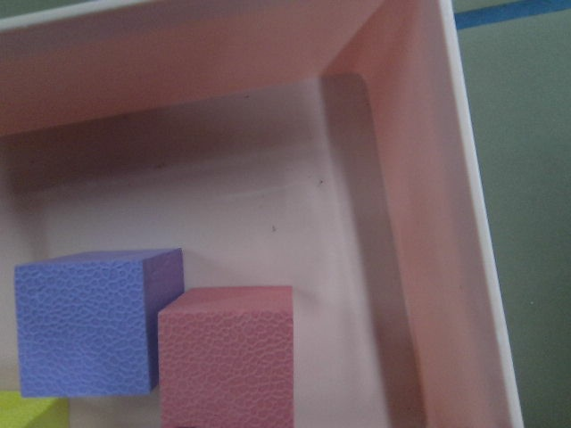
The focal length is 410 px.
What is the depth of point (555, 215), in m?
0.25
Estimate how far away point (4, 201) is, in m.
0.25
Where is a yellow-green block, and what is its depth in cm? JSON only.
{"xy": [20, 412], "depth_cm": 22.3}
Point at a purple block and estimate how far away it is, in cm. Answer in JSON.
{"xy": [87, 307], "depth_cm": 18.7}
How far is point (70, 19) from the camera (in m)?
0.15
